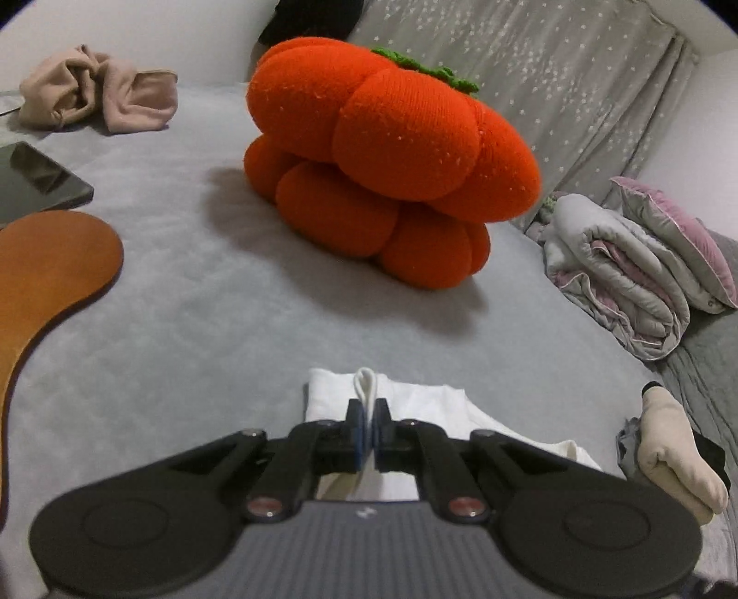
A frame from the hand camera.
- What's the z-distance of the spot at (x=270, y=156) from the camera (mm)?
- Around 348 mm.
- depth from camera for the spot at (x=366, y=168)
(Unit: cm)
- Around 26.5 cm.
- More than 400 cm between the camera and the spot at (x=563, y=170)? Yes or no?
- No.
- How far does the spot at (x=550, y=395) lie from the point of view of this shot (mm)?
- Around 353 mm.
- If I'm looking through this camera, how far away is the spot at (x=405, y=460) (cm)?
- Around 10.0 cm.
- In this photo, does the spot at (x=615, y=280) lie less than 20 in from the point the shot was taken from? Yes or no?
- No.
